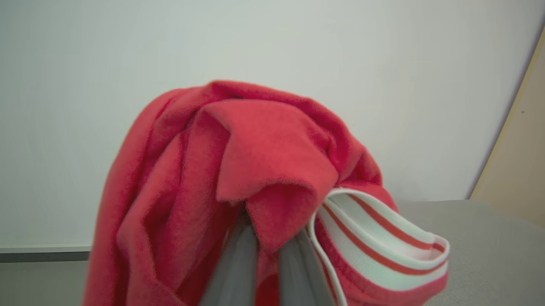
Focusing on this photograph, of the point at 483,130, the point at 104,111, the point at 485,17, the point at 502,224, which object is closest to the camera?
the point at 502,224

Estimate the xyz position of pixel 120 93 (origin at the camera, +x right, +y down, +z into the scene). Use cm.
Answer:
(-41.0, -20.7, 55.3)

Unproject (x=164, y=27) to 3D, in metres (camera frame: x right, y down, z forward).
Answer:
(-0.277, -0.367, 0.523)

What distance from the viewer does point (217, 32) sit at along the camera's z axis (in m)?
0.553

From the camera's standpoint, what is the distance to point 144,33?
1.701 feet

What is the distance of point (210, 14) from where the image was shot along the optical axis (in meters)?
0.534

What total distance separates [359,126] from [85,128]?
2.797 feet

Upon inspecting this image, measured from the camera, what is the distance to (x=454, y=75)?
2.451 ft

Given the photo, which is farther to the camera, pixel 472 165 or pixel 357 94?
pixel 472 165

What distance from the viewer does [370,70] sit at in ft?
2.222

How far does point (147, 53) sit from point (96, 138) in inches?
11.08

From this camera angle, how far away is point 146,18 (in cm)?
50.7

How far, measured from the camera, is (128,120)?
1.904 ft

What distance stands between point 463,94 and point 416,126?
0.236 metres

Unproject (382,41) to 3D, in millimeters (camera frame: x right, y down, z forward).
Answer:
(354, -414, 649)

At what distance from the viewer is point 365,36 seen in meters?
0.635

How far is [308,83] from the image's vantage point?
0.652 m

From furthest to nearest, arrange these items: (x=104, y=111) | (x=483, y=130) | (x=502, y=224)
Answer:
1. (x=483, y=130)
2. (x=104, y=111)
3. (x=502, y=224)

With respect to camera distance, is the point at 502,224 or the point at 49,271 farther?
the point at 49,271

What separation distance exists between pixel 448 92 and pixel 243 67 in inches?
30.65

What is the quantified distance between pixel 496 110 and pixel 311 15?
93.0 cm

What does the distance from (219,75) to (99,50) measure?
304 mm
